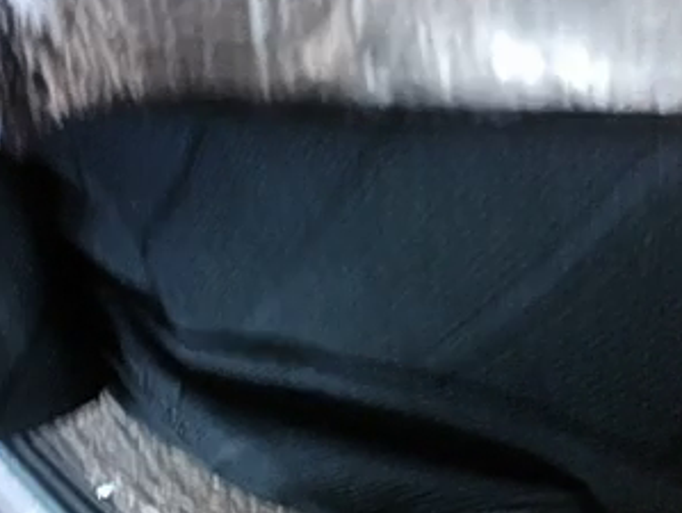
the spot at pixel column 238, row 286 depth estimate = 3.9 inches.
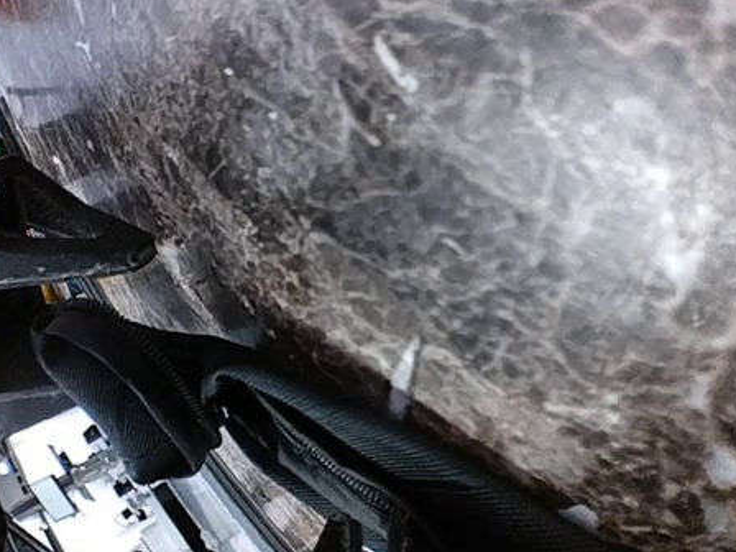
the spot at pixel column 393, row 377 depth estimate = 3.2 inches.
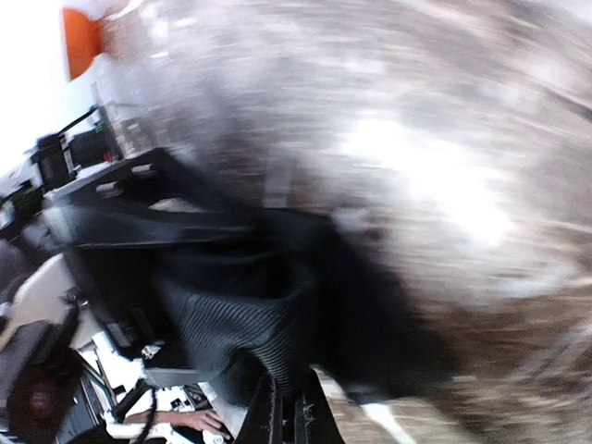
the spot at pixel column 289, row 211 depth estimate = 4.1 inches.
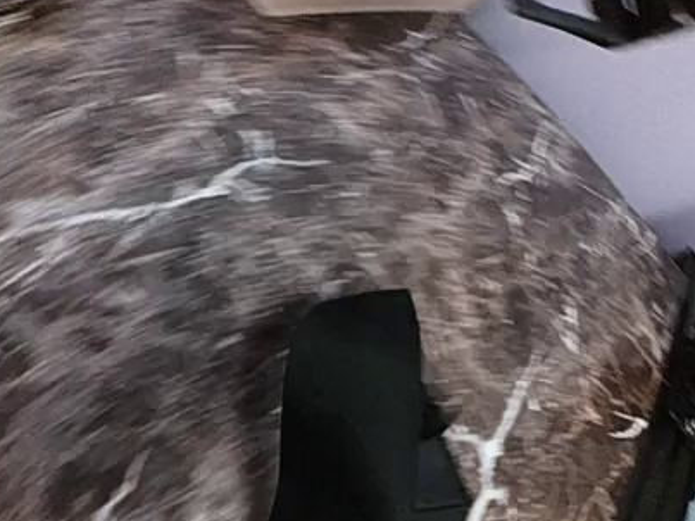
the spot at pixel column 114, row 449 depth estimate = 8.8 inches.
